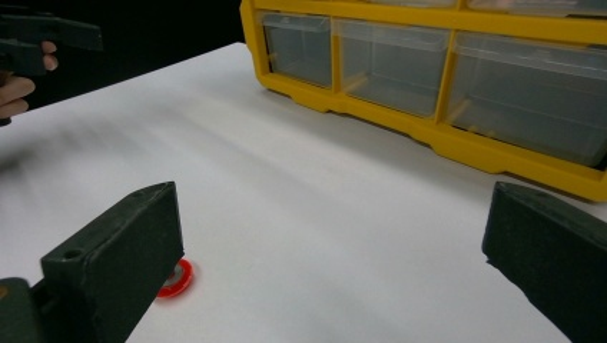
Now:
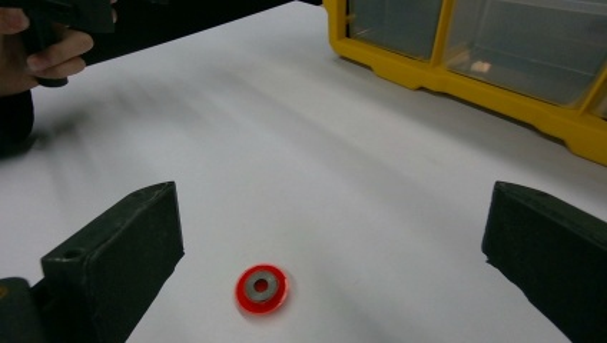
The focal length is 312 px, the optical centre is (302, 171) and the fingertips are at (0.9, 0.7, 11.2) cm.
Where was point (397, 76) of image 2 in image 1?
[310, 102]
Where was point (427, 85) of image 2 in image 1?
[332, 108]
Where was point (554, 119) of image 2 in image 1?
[420, 128]
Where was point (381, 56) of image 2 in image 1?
[297, 86]
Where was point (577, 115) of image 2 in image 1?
[434, 124]
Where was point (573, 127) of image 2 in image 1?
[433, 134]
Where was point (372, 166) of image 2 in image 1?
[280, 177]
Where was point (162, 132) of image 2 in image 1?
[102, 161]
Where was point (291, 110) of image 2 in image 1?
[218, 136]
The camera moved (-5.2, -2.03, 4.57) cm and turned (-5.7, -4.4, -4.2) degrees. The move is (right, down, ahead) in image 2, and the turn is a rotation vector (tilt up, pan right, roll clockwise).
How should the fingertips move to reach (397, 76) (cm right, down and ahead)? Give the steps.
Same point in image 1: (310, 102)
Lens distortion: small
Corrected for the turn = (310, 102) rotated by (5.7, 4.4, 4.2) degrees = (341, 70)
Disparity in x = 341 − 397 = -56 px
Pixels from centre = 341 − 302 = 39 px
Depth = (focal length × move right − pixels from centre × move ahead) / disparity = (312 × (-5.2) − 39 × 4.57) / (-56) = (-1622.4 − 178.23) / (-56) = -1800.63 / (-56) = 32.2 cm
Right of the camera = (x − centre x) × depth / focal length = (397 − 302) × 32.2 / 312 = 9.8 cm
Down from the camera = (y − centre y) × depth / focal length = (76 − 171) × 32.2 / 312 = -9.8 cm
Offset = (right, down, depth) − fingertips = (9.8, -9.8, 32.2) − (0.9, 0.7, 11.2) = (8.9, -10.5, 21.0) cm
Between the fingers? no
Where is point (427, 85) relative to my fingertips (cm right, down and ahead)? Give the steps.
Same point in image 1: (332, 108)
Lens distortion: small
Corrected for the turn = (332, 108) rotated by (5.7, 4.4, 4.2) degrees = (363, 77)
Disparity in x = 363 − 427 = -64 px
Pixels from centre = 363 − 302 = 61 px
Depth = (focal length × move right − pixels from centre × move ahead) / disparity = (312 × (-5.2) − 61 × 4.57) / (-64) = (-1622.4 − 278.77) / (-64) = -1901.17 / (-64) = 29.7 cm
Right of the camera = (x − centre x) × depth / focal length = (427 − 302) × 29.7 / 312 = 11.9 cm
Down from the camera = (y − centre y) × depth / focal length = (85 − 171) × 29.7 / 312 = -8.2 cm
Offset = (right, down, depth) − fingertips = (11.9, -8.2, 29.7) − (0.9, 0.7, 11.2) = (11.0, -8.9, 18.5) cm
Between the fingers? no
